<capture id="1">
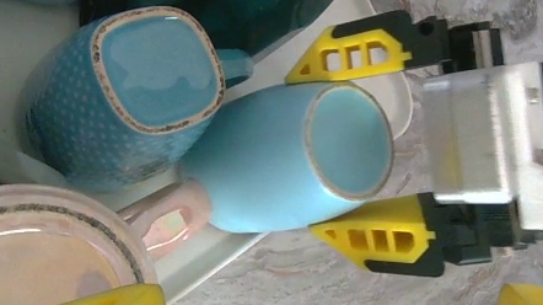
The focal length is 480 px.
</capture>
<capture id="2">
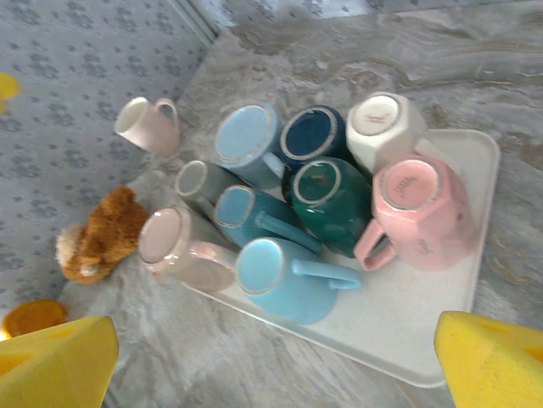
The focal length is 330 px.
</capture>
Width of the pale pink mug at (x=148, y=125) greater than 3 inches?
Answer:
Yes
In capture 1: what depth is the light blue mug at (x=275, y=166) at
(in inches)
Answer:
8.7
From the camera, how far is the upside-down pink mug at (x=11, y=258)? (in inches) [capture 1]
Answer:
5.4
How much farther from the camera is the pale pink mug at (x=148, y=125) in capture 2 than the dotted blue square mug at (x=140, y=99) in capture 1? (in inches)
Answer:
16.1
